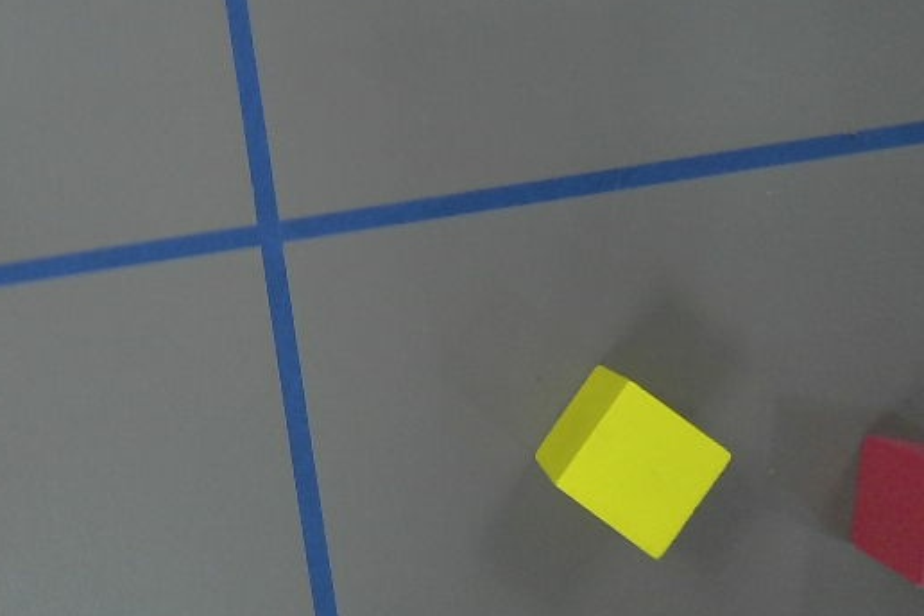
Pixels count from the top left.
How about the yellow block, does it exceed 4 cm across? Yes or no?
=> yes
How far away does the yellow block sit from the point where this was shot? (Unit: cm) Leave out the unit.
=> 33
